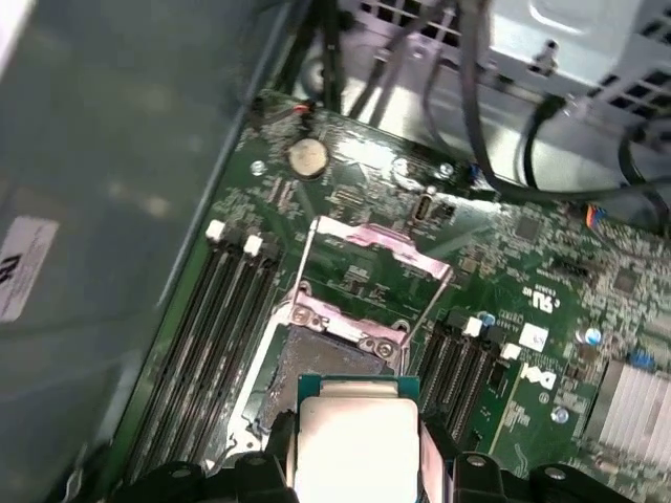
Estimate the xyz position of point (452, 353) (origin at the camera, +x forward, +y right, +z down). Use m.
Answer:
(0.213, 0.061, 0.050)

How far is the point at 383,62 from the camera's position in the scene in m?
0.243

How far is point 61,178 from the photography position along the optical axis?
11.2cm

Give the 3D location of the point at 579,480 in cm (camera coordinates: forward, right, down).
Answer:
(9.9, 5.9, 5.4)

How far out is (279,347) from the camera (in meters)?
0.217

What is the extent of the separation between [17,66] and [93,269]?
7.7 cm

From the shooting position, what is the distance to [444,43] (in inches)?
9.22

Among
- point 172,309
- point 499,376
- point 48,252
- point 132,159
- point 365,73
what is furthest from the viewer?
point 365,73

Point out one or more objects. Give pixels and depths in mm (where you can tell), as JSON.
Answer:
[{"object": "socket", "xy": [316, 362], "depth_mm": 216}, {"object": "load plate", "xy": [383, 244]}, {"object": "motherboard", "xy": [356, 267], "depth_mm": 221}]

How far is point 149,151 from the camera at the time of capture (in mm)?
151

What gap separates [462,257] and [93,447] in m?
0.212

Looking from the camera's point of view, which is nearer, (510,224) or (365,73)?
(510,224)

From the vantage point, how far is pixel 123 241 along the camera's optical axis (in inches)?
6.19

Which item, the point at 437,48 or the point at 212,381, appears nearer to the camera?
the point at 212,381

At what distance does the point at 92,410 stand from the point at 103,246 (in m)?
0.092

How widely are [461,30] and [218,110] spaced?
0.111 m

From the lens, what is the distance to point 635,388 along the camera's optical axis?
0.206 m

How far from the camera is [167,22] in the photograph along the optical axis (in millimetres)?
129
